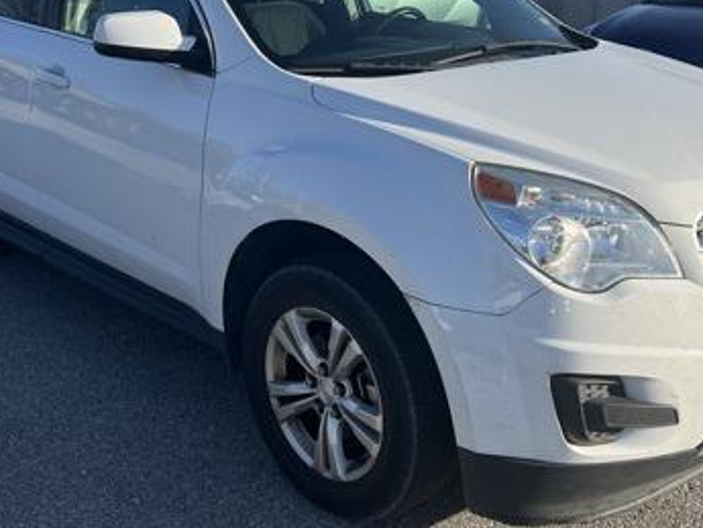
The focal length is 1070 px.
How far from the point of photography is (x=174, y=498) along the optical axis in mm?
3318

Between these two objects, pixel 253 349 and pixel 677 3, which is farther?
pixel 677 3

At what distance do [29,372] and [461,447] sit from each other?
2084 mm

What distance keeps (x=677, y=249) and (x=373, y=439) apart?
972mm

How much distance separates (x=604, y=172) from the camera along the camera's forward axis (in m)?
2.71

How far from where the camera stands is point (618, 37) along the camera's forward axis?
8.47 meters

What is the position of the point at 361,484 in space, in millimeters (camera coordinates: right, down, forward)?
(29, 617, 3053)

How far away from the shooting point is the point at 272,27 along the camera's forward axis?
3.45 meters

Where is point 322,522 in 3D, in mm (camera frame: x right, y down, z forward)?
(-84, 760, 3200)

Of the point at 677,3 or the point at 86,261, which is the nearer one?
the point at 86,261

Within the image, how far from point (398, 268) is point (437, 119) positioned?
0.45m

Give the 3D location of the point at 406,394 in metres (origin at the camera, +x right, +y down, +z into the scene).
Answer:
(0.14, 0.34, 2.81)

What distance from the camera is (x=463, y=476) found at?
110 inches

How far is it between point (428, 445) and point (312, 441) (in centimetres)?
54

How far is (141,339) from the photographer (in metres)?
4.46

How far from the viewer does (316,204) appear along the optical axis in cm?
292

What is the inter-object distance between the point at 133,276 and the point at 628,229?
1.90 m

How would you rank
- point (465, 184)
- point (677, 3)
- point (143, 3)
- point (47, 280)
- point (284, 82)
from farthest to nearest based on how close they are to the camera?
1. point (677, 3)
2. point (47, 280)
3. point (143, 3)
4. point (284, 82)
5. point (465, 184)

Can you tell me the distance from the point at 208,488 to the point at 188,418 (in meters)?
0.48

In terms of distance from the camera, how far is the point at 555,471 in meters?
2.65

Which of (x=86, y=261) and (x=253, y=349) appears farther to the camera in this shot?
(x=86, y=261)

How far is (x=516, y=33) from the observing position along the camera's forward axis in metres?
3.96

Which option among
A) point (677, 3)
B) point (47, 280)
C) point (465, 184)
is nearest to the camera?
point (465, 184)
